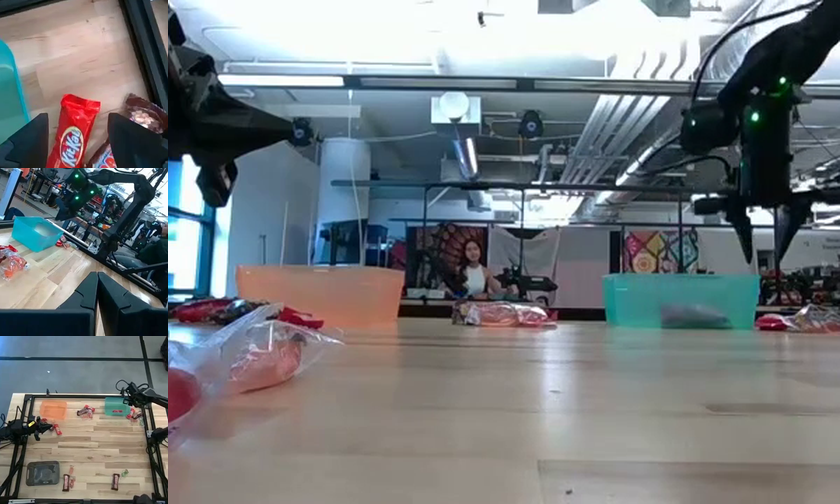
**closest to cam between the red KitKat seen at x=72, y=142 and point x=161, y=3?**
The red KitKat seen at x=72, y=142.

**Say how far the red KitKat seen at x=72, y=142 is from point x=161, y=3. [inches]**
Roughly 6.6 inches.

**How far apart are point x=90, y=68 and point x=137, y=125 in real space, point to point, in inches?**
Roughly 4.7 inches.

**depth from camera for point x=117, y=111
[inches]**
Roughly 8.1 inches.

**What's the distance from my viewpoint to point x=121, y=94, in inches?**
Roughly 8.2 inches.

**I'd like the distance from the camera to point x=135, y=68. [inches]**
Roughly 8.3 inches.

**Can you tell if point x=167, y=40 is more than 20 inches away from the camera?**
No.

